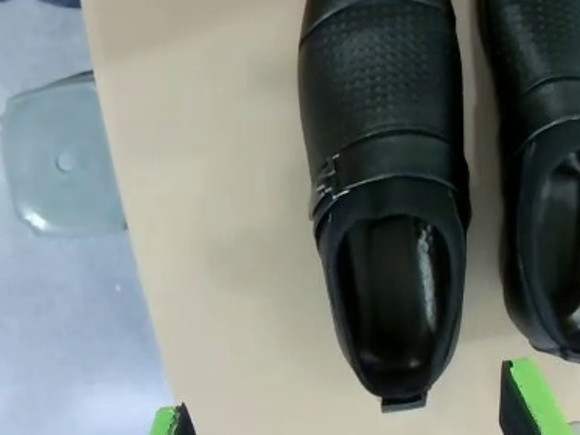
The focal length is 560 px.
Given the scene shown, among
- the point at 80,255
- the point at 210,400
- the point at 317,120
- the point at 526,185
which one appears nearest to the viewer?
the point at 526,185

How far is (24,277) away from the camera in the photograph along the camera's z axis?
1.482 meters

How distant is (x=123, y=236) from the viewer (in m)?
1.389

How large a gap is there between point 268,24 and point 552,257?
0.208 m

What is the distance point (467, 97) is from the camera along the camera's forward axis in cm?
32.1

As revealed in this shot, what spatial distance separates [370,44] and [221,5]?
0.107 metres

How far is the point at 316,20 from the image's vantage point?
292 millimetres

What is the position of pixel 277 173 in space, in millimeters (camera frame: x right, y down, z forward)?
(-8, -28, 352)

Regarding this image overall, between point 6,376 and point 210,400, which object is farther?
point 6,376

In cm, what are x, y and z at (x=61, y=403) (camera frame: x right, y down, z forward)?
(-71.0, 57.4, 159.6)

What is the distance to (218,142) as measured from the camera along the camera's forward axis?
0.352 m

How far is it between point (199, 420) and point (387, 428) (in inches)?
5.67

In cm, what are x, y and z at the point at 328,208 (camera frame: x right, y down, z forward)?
(1.9, -0.4, 27.1)

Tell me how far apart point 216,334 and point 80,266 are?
45.96 inches

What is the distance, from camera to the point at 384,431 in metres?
0.391

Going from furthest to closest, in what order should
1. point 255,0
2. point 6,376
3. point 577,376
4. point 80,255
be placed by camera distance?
point 6,376 → point 80,255 → point 577,376 → point 255,0

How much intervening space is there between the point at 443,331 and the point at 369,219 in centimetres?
7.0

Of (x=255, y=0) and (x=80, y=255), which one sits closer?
(x=255, y=0)

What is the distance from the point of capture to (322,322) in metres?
0.374

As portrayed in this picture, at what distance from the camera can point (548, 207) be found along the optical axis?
0.257m

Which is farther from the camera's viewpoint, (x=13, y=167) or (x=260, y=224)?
(x=13, y=167)

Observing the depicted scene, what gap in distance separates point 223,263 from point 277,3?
17.1 centimetres

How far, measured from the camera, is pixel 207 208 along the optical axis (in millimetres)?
366
